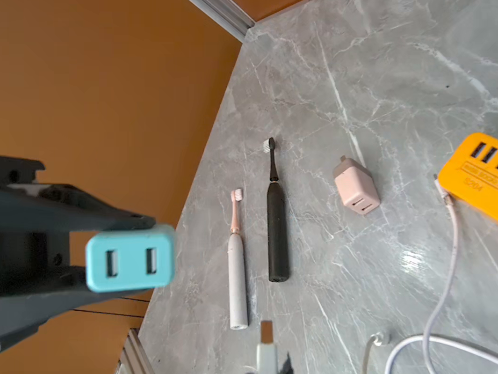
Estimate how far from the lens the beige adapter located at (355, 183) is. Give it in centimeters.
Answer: About 32.1 cm.
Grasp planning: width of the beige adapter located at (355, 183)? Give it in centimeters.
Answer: Somewhere near 3.8 cm.
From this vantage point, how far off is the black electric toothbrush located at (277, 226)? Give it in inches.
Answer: 16.9 in from the camera.
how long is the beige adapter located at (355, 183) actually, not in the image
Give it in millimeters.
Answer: My estimate is 62 mm.
